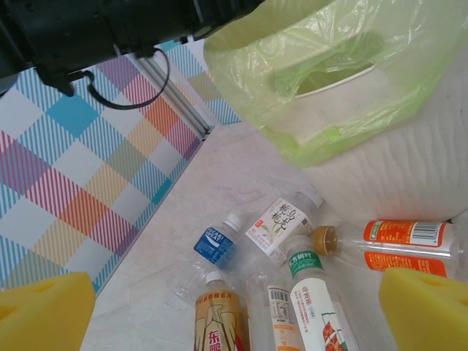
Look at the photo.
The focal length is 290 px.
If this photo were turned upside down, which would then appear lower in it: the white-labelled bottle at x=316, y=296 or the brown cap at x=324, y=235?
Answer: the brown cap
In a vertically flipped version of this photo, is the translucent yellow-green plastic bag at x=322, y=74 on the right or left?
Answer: right
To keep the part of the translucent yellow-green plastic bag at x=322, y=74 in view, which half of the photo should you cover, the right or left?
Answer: left
